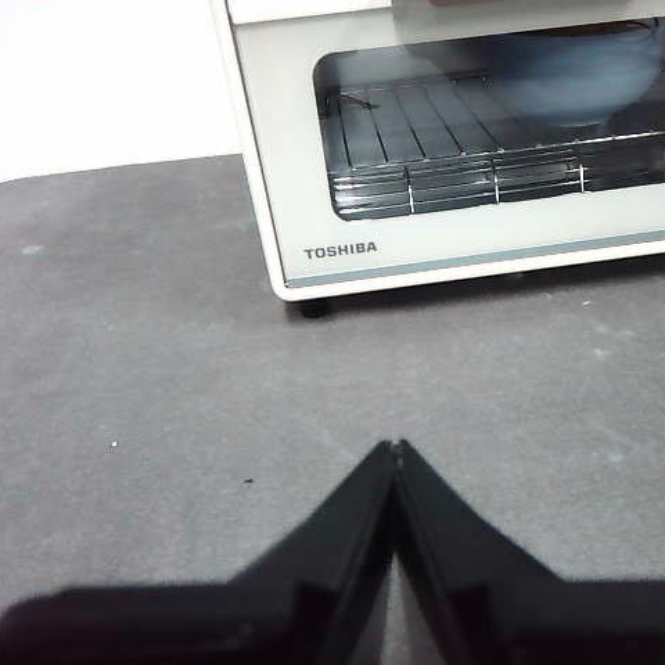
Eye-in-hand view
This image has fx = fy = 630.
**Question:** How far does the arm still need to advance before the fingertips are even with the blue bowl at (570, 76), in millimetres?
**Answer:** 245 mm

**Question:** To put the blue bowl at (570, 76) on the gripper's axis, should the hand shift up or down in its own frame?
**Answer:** up

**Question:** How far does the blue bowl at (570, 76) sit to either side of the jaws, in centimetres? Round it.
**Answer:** 9 cm right

